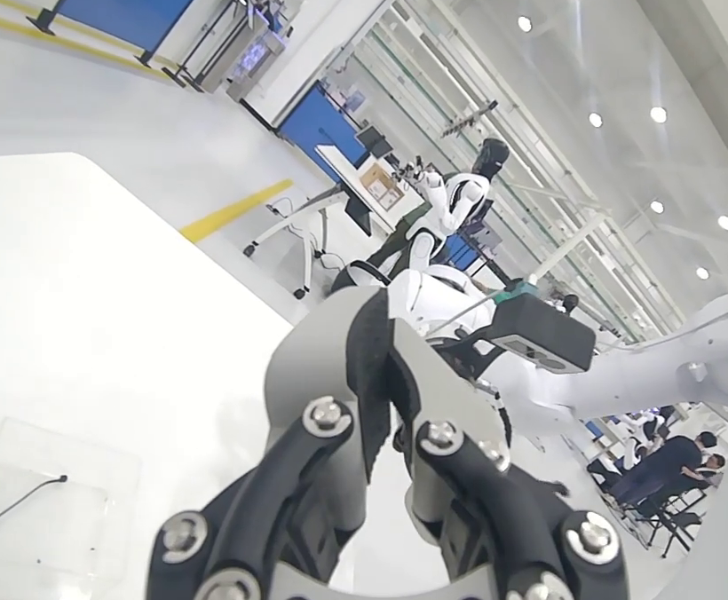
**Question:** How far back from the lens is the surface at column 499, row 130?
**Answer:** Roughly 226.2 in.

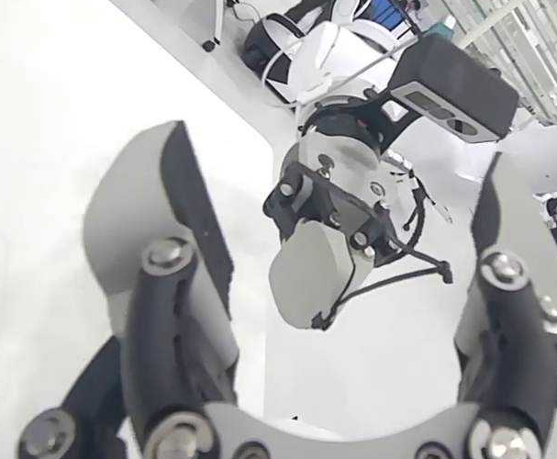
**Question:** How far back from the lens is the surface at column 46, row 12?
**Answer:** Roughly 19.6 in.

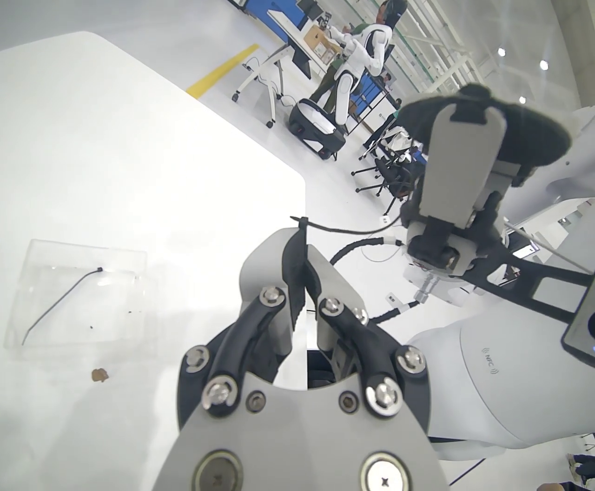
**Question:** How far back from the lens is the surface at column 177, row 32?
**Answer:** Roughly 85.7 in.

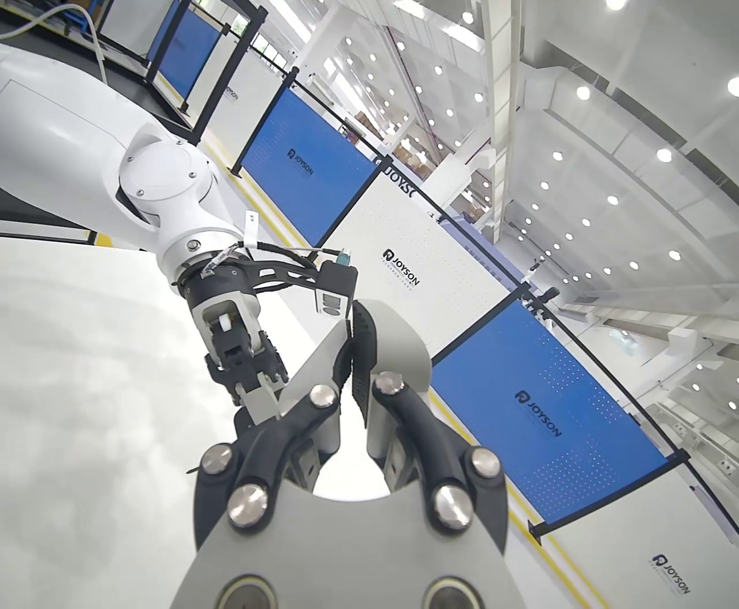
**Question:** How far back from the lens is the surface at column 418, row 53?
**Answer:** Roughly 188.7 in.

